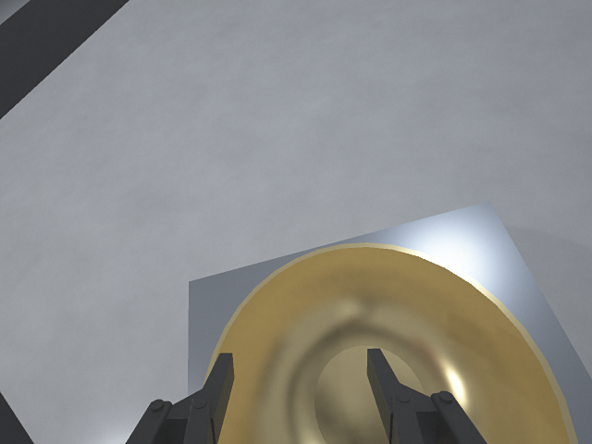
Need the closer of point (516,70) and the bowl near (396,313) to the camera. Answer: The closer one is the bowl near (396,313).
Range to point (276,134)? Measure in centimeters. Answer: It's roughly 34.7 centimeters from the lens.
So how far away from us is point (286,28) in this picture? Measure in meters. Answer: Close to 0.436 meters.
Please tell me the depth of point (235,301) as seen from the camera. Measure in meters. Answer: I'd estimate 0.269 meters.
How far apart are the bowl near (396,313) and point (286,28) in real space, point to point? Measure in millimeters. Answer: Around 397 millimeters, point to point.
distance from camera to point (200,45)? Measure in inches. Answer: Somewhere near 18.6 inches.
